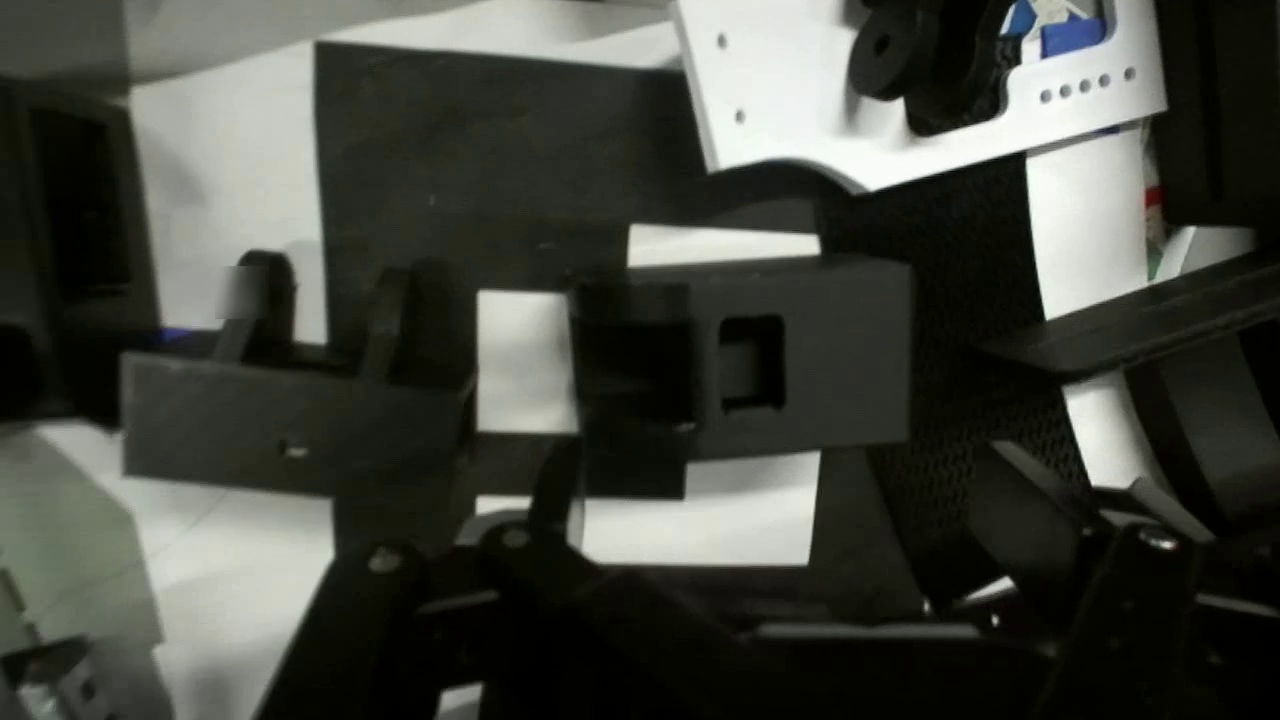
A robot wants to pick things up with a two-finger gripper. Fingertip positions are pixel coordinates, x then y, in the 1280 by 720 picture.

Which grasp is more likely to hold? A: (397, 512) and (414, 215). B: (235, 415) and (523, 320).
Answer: A

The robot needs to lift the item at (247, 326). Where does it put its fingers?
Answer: [[376, 214], [383, 507]]

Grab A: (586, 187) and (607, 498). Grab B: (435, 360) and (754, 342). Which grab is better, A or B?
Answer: A

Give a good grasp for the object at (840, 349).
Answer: [[662, 472], [831, 201]]

